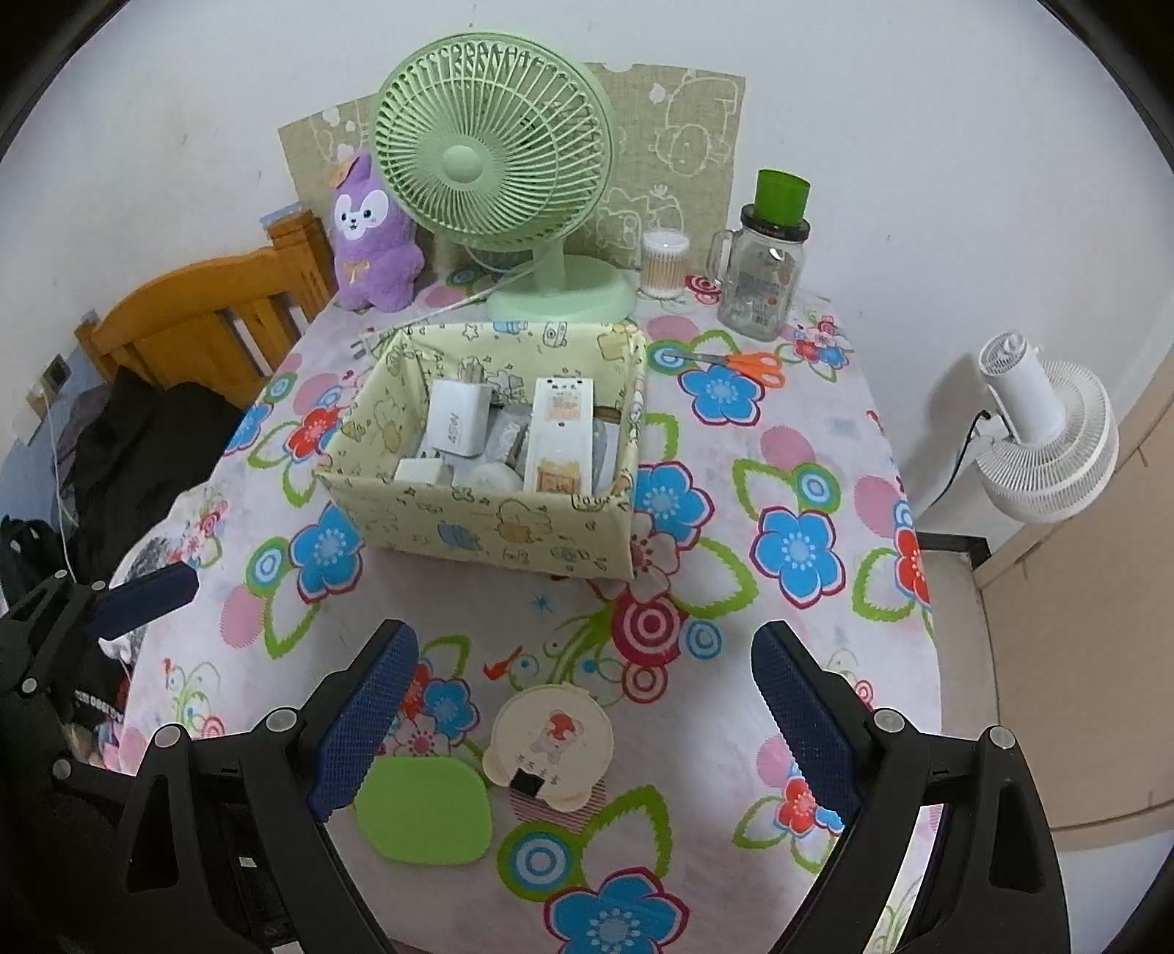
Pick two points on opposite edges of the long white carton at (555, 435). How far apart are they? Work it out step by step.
Physical span: about 4.5 cm
Edges: (528, 434), (593, 437)
Apparent span = sqrt((593 - 528)^2 + (437 - 434)^2) = 65 px
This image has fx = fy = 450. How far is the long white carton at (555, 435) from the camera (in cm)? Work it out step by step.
Distance = focal length * physical span / apparent span = 450 * 4.5 / 65 = 31.2 cm
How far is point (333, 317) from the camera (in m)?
0.525
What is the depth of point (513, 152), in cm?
25.3
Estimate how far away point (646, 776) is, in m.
0.240
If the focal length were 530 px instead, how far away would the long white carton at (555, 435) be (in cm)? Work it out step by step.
Distance = focal length * physical span / apparent span = 530 * 4.5 / 65 = 36.7 cm
